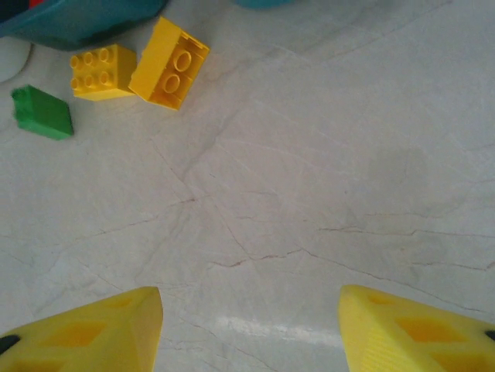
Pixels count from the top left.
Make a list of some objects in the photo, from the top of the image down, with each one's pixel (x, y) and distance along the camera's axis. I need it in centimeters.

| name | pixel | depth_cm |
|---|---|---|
| teal plastic bowl | [63, 25] | 19.5 |
| yellow toy block | [172, 59] | 18.6 |
| yellow toy block | [105, 73] | 21.4 |
| green toy block | [38, 111] | 23.4 |

